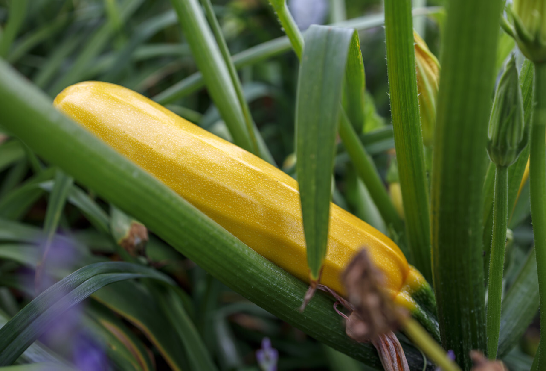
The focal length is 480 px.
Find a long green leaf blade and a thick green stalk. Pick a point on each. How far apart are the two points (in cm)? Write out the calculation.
Long green leaf blade: at (318, 130), depth ≈ 18.3 cm
Thick green stalk: at (497, 260), depth ≈ 20.6 cm
Gap across the image ≈ 9.5 cm
Depth gap = 20.6 - 18.3 = 2.3 cm
Straight-line distance = sqrt(gap across the image^2 + depth gap^2) = sqrt(9.5^2 + 2.3^2) = 9.8 cm
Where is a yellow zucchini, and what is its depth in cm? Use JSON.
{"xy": [235, 188], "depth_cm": 23.2}
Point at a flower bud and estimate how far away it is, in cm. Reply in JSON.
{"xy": [426, 87], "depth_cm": 26.6}
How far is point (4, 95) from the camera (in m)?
0.15
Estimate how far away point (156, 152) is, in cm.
23.1
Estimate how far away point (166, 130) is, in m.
0.24
